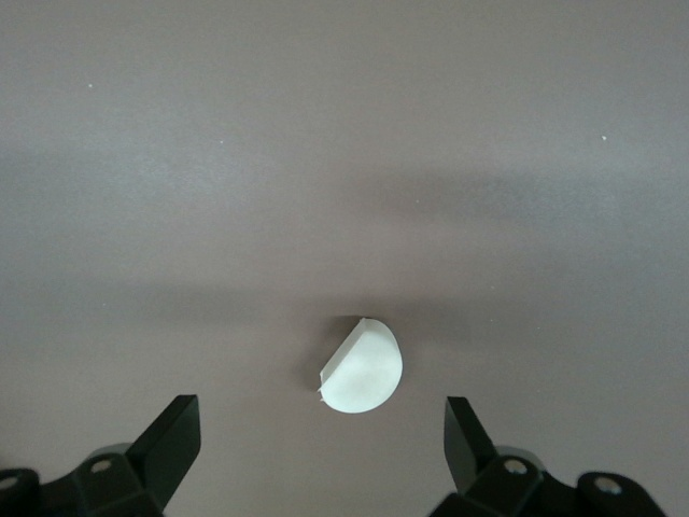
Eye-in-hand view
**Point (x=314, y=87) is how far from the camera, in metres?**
0.274

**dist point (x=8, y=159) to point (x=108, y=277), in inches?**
3.9

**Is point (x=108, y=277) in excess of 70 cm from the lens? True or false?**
False

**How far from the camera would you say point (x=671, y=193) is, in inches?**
11.6

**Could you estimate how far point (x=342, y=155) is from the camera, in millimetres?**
283

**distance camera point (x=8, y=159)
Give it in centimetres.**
27.7

